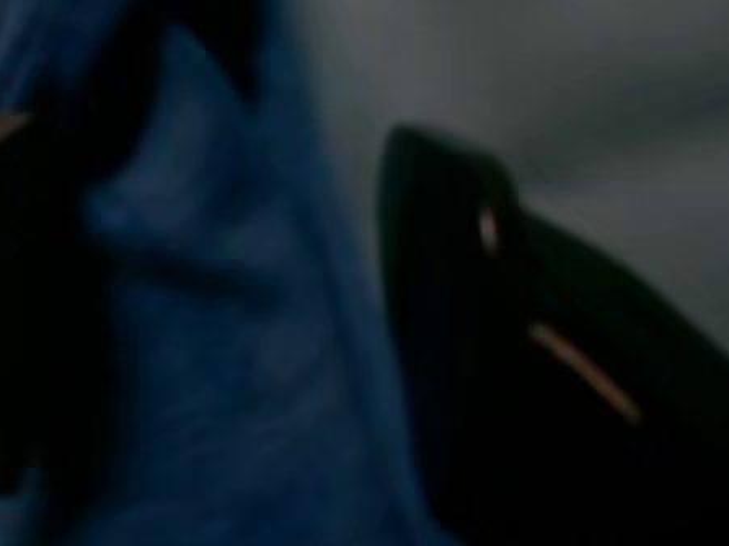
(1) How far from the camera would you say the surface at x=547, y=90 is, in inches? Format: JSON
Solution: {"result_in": 3.8}
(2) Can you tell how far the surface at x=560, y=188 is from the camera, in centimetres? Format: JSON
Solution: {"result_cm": 9.6}
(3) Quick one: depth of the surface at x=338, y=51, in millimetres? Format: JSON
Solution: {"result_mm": 113}
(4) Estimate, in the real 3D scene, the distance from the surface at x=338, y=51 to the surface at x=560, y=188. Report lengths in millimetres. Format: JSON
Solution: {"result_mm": 35}
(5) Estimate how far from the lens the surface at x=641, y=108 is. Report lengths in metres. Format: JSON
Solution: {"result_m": 0.092}
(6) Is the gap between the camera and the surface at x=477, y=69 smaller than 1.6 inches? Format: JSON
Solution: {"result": false}
